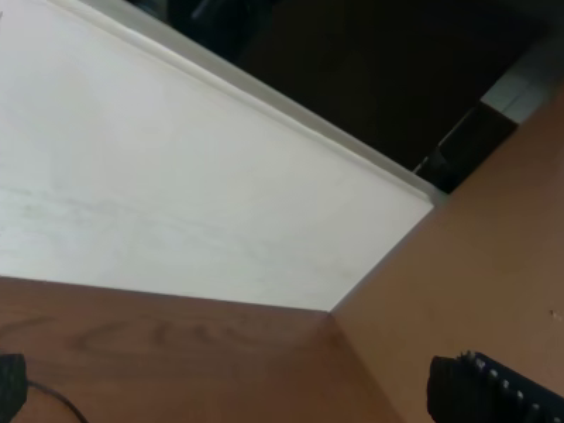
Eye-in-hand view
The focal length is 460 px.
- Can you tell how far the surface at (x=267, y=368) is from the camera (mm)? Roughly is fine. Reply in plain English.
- About 799 millimeters from the camera.
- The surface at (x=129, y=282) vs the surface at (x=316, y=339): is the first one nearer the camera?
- Yes
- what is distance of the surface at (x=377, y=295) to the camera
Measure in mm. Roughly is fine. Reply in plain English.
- Depth: 1072 millimeters.
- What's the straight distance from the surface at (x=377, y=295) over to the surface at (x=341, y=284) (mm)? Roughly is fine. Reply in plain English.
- About 83 millimeters apart.
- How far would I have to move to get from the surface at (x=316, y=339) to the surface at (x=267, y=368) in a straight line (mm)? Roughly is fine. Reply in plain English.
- About 226 millimeters apart.
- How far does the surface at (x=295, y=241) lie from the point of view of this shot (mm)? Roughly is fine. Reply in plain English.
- Looks like 856 millimeters.
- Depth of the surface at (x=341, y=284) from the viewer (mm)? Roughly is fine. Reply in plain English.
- Its depth is about 1071 millimeters.
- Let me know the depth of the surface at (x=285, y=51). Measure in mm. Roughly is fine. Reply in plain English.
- Around 999 millimeters.
